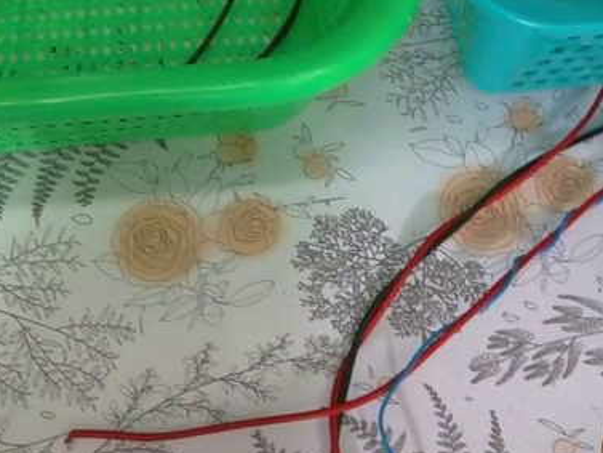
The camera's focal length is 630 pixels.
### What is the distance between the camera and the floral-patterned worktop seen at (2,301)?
26.5 cm

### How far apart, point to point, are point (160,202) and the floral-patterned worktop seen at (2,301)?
8.0 cm

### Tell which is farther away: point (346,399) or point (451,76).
Point (451,76)

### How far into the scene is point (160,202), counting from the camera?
28.2 cm

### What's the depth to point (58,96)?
19.0 cm

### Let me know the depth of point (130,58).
30.4 cm

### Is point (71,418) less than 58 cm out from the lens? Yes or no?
Yes

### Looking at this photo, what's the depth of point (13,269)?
26.9 cm

